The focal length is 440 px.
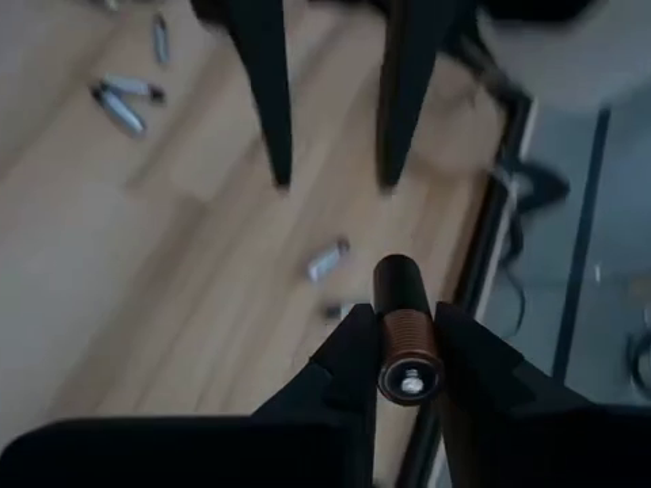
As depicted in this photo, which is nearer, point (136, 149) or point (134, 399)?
point (134, 399)

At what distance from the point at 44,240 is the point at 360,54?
1.153ft

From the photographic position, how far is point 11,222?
12.89 inches

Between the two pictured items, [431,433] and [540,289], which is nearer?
[431,433]

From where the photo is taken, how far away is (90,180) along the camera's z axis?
0.353m

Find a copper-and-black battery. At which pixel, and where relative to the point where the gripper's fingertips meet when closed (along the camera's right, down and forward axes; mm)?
(402, 326), offset (-1, -2, -16)

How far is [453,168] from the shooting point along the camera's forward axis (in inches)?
17.79

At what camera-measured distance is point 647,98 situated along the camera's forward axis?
222.6 cm

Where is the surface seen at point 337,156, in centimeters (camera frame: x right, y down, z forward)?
(1.2, -8.7, 44.2)

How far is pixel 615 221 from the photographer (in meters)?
1.867

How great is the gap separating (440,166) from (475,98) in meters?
0.106

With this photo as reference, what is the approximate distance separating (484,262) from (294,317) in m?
0.212

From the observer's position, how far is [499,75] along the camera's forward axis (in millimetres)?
403

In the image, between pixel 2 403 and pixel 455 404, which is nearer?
pixel 455 404

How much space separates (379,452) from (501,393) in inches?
14.17

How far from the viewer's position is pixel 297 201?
1.358 ft

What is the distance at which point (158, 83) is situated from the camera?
0.393m

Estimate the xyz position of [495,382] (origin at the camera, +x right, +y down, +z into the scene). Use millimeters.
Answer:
(25, 21, 65)
